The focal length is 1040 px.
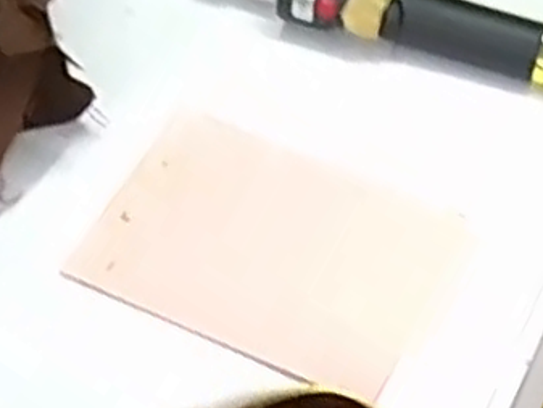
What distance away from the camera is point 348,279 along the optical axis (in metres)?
0.504

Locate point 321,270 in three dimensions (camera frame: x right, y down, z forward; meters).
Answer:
(0.025, 0.032, 0.502)

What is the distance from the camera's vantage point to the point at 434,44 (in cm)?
51.4

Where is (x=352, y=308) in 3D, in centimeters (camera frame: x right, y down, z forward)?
(3.9, 5.1, 50.1)

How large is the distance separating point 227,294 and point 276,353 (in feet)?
0.121

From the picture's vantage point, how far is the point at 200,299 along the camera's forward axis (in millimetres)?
479

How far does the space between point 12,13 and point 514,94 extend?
23.8cm

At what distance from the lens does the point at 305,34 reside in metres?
0.531

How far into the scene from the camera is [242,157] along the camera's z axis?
1.641 ft

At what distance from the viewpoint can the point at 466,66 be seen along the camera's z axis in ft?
1.686

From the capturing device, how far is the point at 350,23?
507 millimetres

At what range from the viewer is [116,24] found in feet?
1.811

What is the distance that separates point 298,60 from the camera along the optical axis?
0.529 metres

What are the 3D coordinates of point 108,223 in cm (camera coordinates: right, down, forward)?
(-7.2, 0.9, 47.1)
